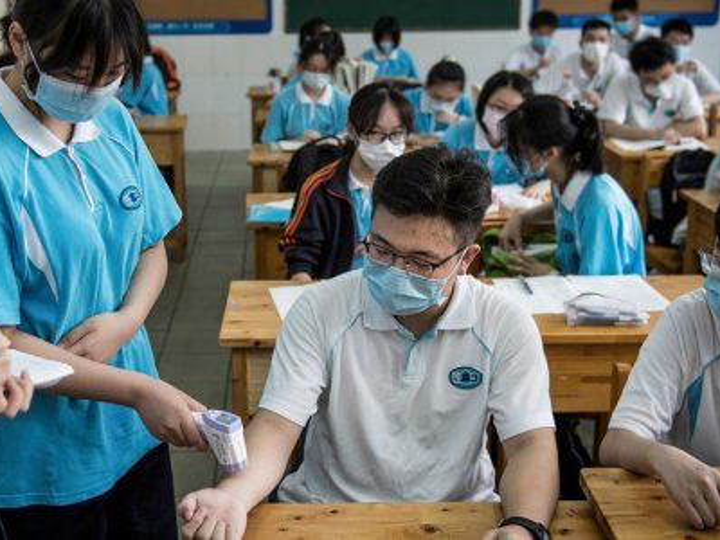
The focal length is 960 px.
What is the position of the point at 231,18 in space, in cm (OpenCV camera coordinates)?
(-119, -231, 878)

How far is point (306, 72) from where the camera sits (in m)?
5.71

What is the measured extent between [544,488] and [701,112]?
4.79m

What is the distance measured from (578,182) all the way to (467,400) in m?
1.40

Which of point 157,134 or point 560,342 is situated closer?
point 560,342

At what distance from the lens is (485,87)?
14.7 feet

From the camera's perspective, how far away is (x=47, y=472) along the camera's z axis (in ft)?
5.06

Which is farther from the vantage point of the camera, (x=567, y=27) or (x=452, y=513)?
(x=567, y=27)

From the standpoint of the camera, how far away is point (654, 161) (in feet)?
16.8

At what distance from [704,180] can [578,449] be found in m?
2.21

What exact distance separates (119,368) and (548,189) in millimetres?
2765

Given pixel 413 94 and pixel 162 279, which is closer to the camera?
pixel 162 279

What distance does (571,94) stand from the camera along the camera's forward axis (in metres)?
7.16

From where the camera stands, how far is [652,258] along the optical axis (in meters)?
4.26

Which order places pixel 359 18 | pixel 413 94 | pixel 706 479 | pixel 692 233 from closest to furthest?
pixel 706 479
pixel 692 233
pixel 413 94
pixel 359 18

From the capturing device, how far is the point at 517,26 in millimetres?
8998

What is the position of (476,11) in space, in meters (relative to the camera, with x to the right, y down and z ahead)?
(1.07, -2.38, 8.93)

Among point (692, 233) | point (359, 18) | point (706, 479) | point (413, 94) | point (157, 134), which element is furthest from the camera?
point (359, 18)

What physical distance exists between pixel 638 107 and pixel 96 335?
16.6 ft

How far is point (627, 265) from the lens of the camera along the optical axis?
2918 millimetres

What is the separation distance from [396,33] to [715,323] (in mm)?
6300

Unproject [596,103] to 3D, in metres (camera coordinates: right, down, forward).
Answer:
(1.60, -1.13, 6.64)

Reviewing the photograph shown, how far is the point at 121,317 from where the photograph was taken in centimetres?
156
